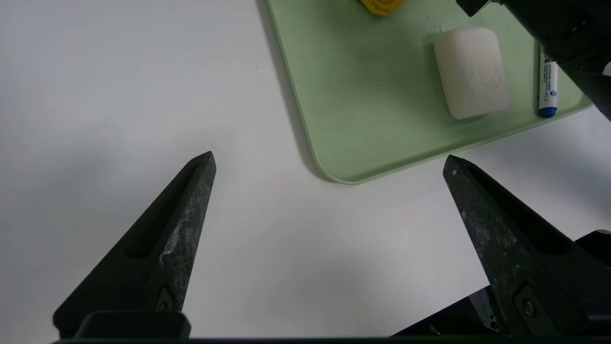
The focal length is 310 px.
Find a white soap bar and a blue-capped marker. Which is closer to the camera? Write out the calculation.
White soap bar: at (468, 50), depth: about 29.0 cm
Blue-capped marker: at (548, 70), depth: about 34.2 cm
Compare the depths: 29.0 < 34.2
Closer to the camera: white soap bar
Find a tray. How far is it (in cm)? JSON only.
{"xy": [380, 125], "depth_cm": 28.6}
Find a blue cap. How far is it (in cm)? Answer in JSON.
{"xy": [546, 111], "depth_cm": 33.8}
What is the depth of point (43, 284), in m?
0.202
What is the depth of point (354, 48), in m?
0.284
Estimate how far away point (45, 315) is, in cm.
20.0
